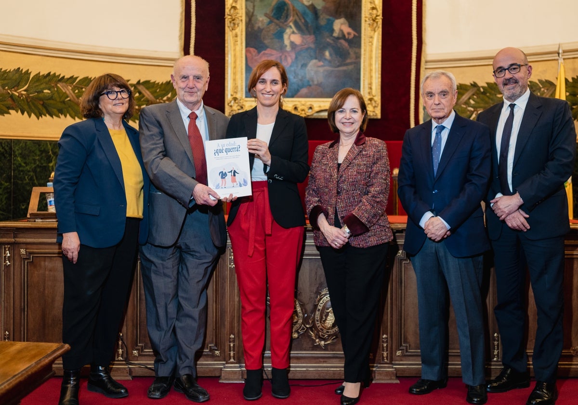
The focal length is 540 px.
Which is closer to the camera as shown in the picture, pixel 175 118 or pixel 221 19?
pixel 175 118

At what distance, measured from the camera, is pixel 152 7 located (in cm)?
571

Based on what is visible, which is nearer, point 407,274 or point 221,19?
point 407,274

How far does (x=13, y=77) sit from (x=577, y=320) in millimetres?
5030

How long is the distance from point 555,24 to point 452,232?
144 inches

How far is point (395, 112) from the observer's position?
577 cm

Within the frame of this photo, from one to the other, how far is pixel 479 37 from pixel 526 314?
3459 mm

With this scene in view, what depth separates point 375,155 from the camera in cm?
274

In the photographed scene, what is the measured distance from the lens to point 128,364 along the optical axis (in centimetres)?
318

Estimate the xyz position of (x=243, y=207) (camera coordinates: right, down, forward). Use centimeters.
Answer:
(-24, 3, 282)

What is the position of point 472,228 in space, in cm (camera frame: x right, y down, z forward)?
(93, 13, 275)

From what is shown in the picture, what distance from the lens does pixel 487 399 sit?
9.21 feet

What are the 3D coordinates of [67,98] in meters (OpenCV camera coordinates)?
(-2.18, -1.02, 5.30)

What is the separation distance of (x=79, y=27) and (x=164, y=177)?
3507mm

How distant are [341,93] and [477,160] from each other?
775mm

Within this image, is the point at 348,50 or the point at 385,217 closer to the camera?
the point at 385,217

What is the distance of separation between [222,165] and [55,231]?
1.17m

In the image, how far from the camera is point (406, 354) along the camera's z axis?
3191 mm

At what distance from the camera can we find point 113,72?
547 centimetres

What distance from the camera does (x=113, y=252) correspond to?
280cm

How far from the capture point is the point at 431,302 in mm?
2844
